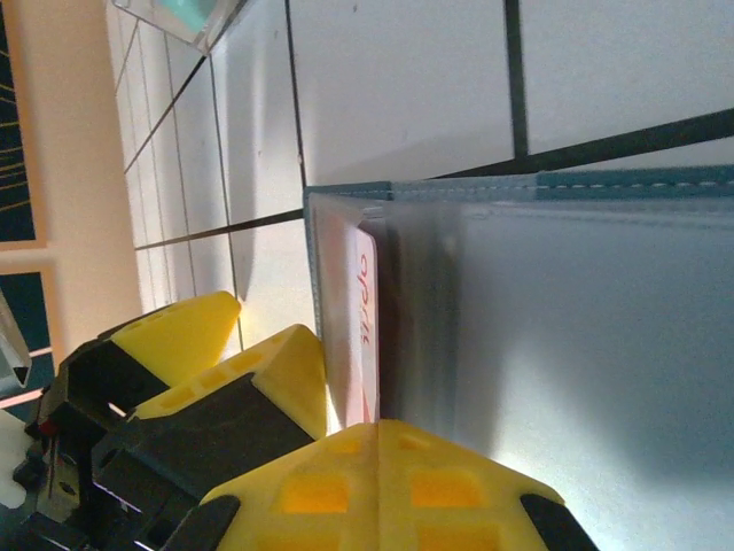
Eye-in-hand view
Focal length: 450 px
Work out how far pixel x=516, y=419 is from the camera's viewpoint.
Around 10 centimetres
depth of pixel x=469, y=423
Around 11 centimetres
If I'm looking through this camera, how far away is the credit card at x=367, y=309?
Around 12 centimetres
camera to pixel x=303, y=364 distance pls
Around 15 centimetres
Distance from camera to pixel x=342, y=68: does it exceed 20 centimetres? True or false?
False
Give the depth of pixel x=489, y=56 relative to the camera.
Around 10 centimetres
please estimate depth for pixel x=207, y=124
Around 27 centimetres
